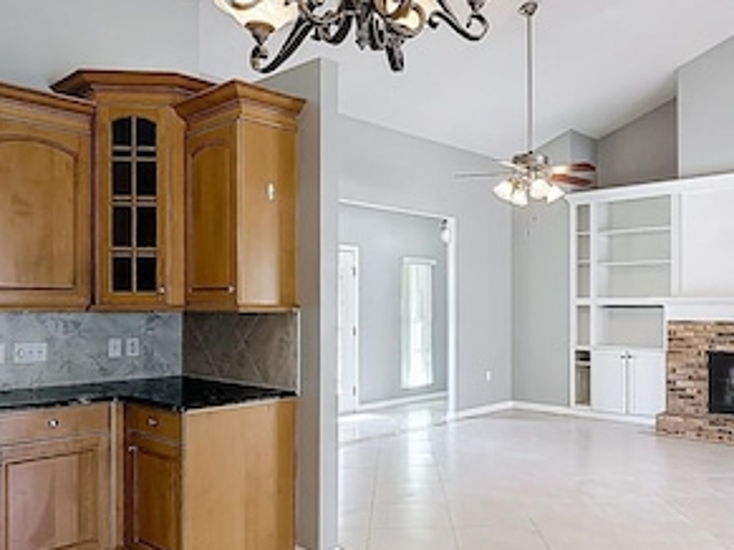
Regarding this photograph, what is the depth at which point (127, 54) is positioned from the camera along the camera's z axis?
4.36 metres

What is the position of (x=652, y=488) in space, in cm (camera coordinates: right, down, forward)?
(207, 154, 479)

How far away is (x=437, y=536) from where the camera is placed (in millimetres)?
3957

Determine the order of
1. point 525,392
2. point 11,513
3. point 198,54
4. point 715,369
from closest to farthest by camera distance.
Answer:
1. point 11,513
2. point 198,54
3. point 715,369
4. point 525,392

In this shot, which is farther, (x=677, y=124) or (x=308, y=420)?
(x=677, y=124)

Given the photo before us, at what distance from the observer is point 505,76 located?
6.81 m

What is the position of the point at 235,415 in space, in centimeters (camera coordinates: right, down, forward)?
(-60, 68, 344)

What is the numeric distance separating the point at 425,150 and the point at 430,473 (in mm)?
3753

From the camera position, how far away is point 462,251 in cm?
815

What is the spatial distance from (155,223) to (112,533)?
1.58m

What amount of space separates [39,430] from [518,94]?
5.52m

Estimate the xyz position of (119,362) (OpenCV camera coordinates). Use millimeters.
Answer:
(-1391, 515, 4264)

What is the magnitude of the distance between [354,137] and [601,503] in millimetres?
4251

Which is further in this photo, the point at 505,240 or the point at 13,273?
the point at 505,240

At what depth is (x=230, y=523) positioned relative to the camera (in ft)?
11.1

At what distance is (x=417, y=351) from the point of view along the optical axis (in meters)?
9.89

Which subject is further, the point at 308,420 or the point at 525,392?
the point at 525,392

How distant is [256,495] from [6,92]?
2.25m

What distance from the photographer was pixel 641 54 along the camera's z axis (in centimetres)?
667

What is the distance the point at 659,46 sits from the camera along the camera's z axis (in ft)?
21.5

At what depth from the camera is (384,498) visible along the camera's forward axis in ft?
15.7

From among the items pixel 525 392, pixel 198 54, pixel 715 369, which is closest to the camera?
pixel 198 54

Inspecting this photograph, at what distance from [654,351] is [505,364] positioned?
6.37 feet
